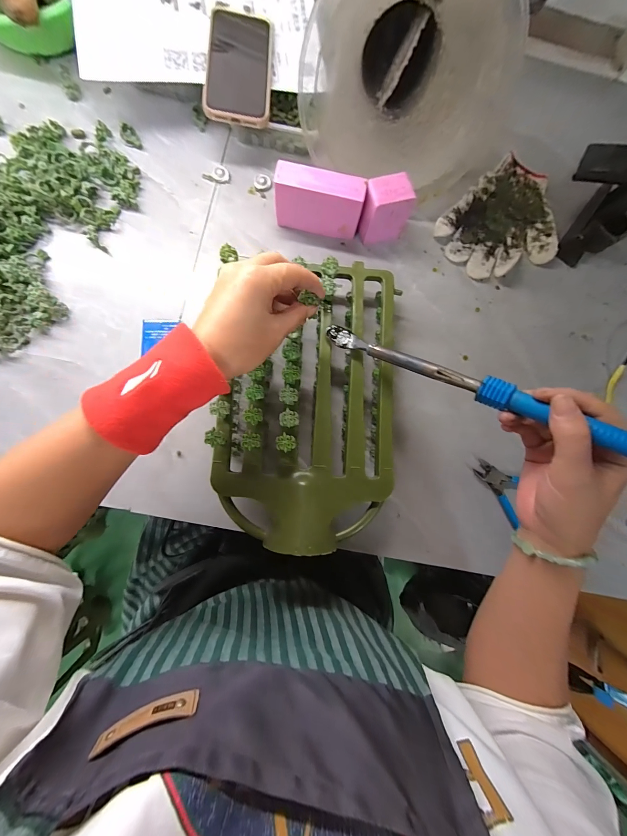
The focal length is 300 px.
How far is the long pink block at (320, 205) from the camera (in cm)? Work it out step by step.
Edge pixels: (273, 189), (363, 209)
Real size ≈ 11.8 cm
Size in pixels = sqrt((363 - 273)^2 + (209 - 189)^2) = 92 px
Depth = focal length * real size / size in pixels = 300 * 11.8 / 92 = 38.5 cm
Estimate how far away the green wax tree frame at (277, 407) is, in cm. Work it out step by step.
Edge pixels: (326, 259), (316, 556)
Real size ≈ 34.7 cm
Size in pixels = sqrt((326 - 316)^2 + (556 - 259)^2) = 297 px
Depth = focal length * real size / size in pixels = 300 * 34.7 / 297 = 35.1 cm
